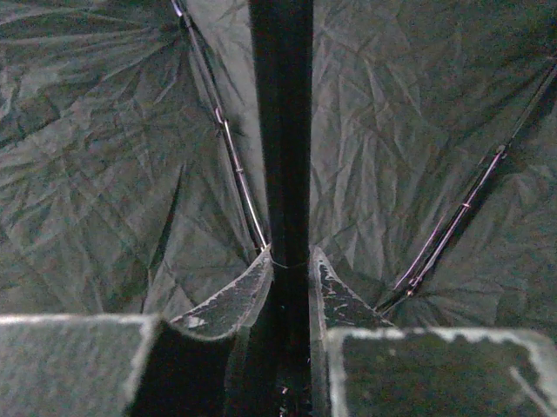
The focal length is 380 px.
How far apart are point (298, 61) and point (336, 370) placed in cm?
4.8

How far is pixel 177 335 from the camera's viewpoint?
34mm

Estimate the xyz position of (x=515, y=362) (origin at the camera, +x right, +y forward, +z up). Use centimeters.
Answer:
(2.1, 3.1, -1.4)

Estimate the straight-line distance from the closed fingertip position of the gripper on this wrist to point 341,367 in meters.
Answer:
0.118

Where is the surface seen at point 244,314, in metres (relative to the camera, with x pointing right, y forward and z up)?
(-0.007, 0.082, -0.023)

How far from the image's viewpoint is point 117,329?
35 millimetres

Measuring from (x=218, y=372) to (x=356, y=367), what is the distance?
0.060 feet

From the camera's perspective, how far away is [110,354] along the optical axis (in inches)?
1.33

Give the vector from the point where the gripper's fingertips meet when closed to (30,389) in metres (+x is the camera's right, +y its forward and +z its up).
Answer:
(-0.028, -0.117, 0.003)

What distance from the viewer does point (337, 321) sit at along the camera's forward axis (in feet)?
0.248

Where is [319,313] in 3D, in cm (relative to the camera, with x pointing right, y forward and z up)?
(0.9, 8.2, -2.3)

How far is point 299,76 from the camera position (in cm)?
6.4

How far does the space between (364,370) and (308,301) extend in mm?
58

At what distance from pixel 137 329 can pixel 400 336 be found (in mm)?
24

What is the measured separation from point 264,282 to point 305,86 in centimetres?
5.6

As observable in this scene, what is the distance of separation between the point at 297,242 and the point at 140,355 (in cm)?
6.2

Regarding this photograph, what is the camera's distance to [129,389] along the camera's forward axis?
0.104 ft

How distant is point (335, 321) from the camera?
7.6 centimetres

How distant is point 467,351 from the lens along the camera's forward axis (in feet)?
0.102

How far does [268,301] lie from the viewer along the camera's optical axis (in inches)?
3.54
